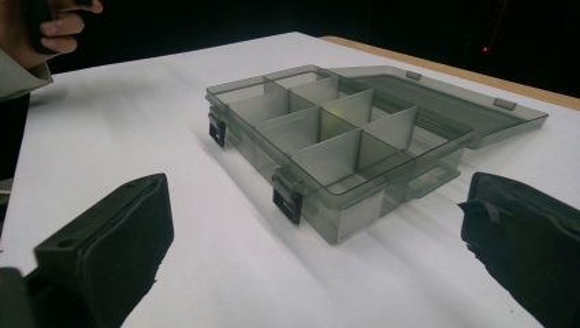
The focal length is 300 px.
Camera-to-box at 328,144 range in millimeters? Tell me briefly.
That's 201 millimetres.
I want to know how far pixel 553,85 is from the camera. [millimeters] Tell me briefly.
Its depth is about 1384 millimetres.
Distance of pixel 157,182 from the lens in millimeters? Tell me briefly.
79 millimetres from the camera.
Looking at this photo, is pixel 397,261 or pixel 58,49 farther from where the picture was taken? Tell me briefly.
Pixel 58,49 is further.
